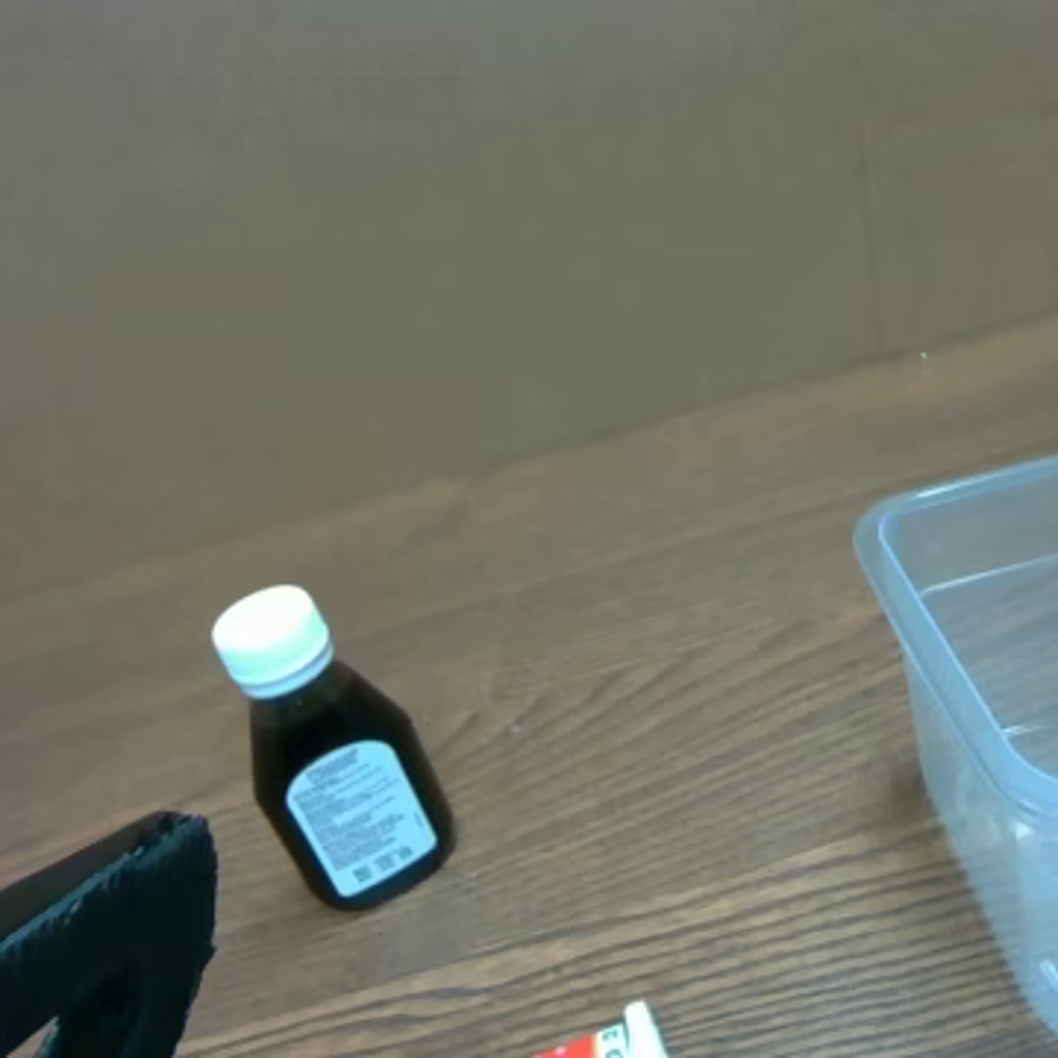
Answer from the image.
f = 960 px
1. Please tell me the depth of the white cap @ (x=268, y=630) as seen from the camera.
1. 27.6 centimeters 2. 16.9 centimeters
1
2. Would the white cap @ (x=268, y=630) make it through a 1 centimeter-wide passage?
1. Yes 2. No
2
